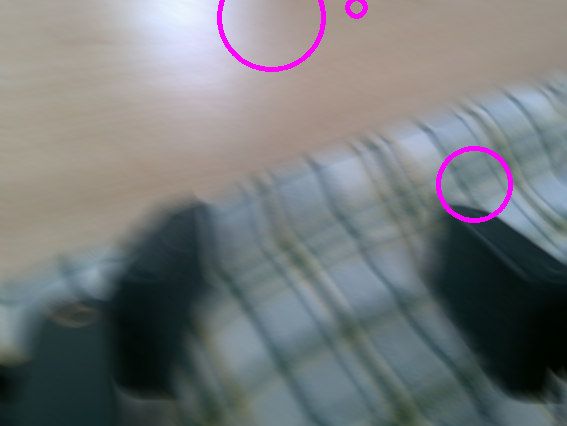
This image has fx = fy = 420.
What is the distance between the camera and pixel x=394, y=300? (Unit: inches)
4.1
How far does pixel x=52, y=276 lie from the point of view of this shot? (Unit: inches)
4.1
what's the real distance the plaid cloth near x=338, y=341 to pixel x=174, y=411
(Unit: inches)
1.5
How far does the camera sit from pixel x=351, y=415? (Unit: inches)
3.5
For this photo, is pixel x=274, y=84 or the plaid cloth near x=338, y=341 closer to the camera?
plaid cloth near x=338, y=341
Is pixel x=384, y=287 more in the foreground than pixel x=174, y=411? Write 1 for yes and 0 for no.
0
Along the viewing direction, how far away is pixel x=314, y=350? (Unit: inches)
3.8
